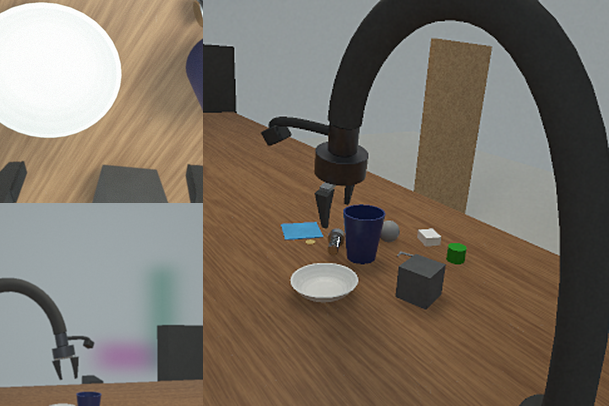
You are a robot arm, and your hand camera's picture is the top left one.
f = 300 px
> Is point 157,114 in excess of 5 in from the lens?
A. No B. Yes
B
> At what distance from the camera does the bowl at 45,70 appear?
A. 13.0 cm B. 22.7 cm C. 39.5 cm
B
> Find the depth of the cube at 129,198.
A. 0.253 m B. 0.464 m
A
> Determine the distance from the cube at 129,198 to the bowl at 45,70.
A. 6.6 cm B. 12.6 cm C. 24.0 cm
B
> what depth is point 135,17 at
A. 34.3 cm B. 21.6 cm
B
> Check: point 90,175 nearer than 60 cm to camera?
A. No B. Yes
B
